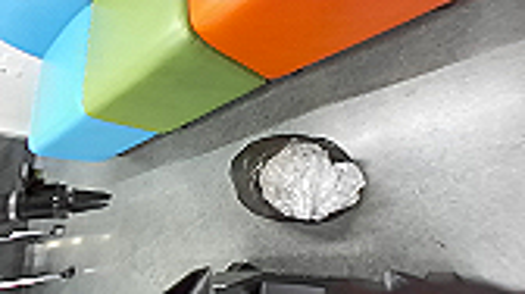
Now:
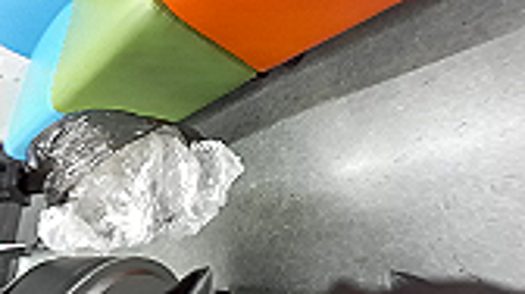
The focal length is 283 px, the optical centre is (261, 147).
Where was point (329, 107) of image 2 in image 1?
[329, 110]
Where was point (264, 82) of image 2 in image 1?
[271, 86]
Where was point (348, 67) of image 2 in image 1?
[345, 76]
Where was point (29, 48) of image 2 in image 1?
[42, 49]
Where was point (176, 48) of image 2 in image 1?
[203, 66]
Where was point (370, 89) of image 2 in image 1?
[363, 96]
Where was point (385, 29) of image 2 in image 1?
[376, 46]
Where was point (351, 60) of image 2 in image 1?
[348, 70]
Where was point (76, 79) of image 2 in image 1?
[110, 90]
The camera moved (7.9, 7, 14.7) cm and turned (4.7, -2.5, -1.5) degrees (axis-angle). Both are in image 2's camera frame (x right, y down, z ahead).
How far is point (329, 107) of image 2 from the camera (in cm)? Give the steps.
In image 1: (329, 110)
Lens distortion: small
Without the rotation = (329, 110) rotated by (-4.7, 2.5, 1.5) degrees = (342, 135)
Disparity in y = 135 - 107 = 28 px
Pixels from centre = 135 - 147 = -12 px
Depth = (focal length * move down - pixels from centre * move ahead) / disparity = (283 * 7 - (-12) * 14.7) / 28 = (1981 - (-176.4)) / 28 = 2157.4 / 28 = 77.0 cm
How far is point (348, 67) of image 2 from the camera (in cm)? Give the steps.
In image 1: (345, 76)
Lens distortion: small
Without the rotation = (345, 76) rotated by (-4.7, 2.5, 1.5) degrees = (359, 102)
Disparity in y = 102 - 67 = 35 px
Pixels from centre = 102 - 147 = -45 px
Depth = (focal length * move down - pixels from centre * move ahead) / disparity = (283 * 7 - (-45) * 14.7) / 35 = (1981 - (-661.5)) / 35 = 2642.5 / 35 = 75.5 cm
